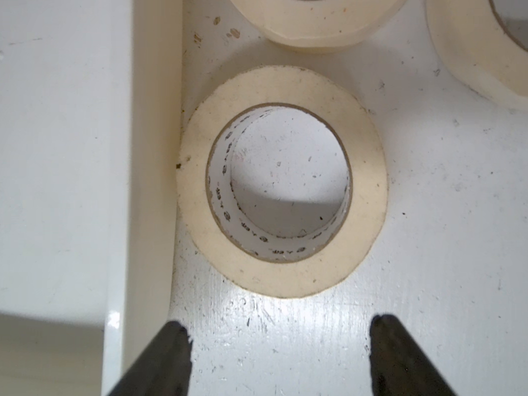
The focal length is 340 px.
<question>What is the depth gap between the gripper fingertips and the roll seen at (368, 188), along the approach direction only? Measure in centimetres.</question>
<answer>8.5 cm</answer>
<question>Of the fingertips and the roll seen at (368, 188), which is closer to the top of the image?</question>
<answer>the roll seen at (368, 188)</answer>
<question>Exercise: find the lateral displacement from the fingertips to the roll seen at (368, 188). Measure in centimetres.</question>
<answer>4.4 cm to the right</answer>
